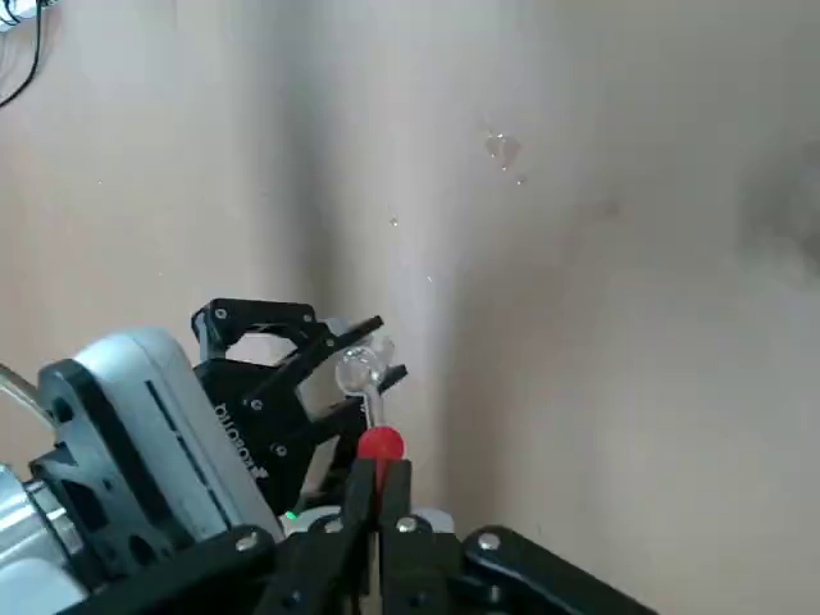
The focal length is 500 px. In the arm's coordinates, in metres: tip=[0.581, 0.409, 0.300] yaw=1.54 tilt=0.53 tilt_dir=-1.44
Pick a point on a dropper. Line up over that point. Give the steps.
Dropper: pixel (381, 443)
Spot straight below the gripper: (582, 312)
Offset right in the picture ≈ -0.006 m
Offset up in the picture ≈ 0.009 m (measured parallel to the ground, though from here the point appears below the landing spot)
Picture right, in the arm's axes = (cos(yaw), sin(yaw)) = (cos(1.54), sin(1.54)) = (0.031, 1.000)
Picture up, in the arm's axes = (-sin(yaw), cos(yaw)) = (-1.000, 0.031)
Move = offset right · picture right + offset up · picture up = -0.006 · (0.031, 1.000) + 0.009 · (-1.000, 0.031) = (-0.009, -0.006) m
New position = tip + move = (0.581, 0.409) + (-0.009, -0.006) = (0.572, 0.403) m
Distance to move = √((-0.009)² + (-0.006)²) = 0.011 m
Lined up to begin with (within 0.02 m)? 0.011 < 0.02, so yes
